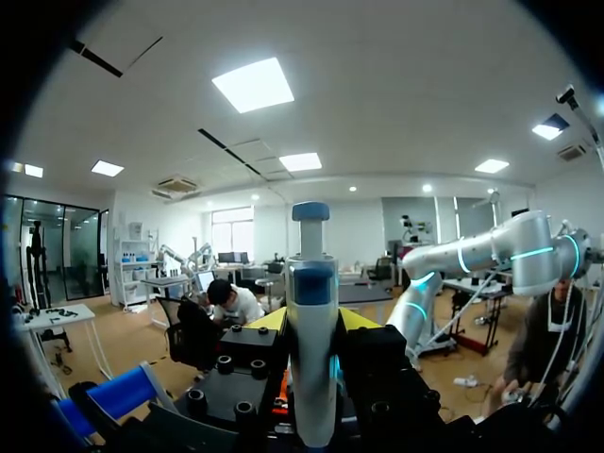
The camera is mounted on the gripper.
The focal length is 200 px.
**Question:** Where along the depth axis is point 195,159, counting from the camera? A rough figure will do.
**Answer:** 2.5 m.

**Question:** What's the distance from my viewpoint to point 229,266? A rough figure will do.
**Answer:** 5.4 m.

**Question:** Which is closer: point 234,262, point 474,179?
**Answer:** Point 474,179.

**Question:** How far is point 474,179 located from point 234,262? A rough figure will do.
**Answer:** 6.6 m.

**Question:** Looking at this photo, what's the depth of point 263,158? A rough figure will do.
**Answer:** 2.9 m.

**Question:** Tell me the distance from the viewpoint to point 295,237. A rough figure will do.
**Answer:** 5.4 m.

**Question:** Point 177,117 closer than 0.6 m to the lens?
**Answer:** No.

